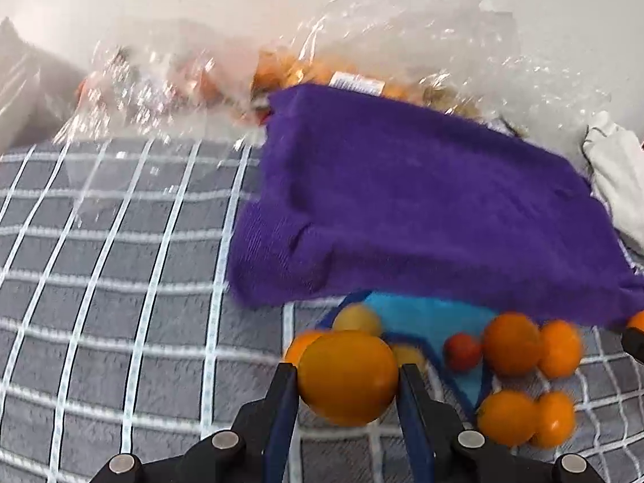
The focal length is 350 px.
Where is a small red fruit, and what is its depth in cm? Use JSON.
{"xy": [461, 350], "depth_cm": 19.0}
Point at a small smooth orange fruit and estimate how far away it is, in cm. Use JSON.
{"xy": [562, 345], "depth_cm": 19.9}
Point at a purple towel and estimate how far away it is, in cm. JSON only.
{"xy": [379, 193], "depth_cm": 27.0}
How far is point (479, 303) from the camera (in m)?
0.224
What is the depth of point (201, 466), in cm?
6.4
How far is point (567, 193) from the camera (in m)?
0.341
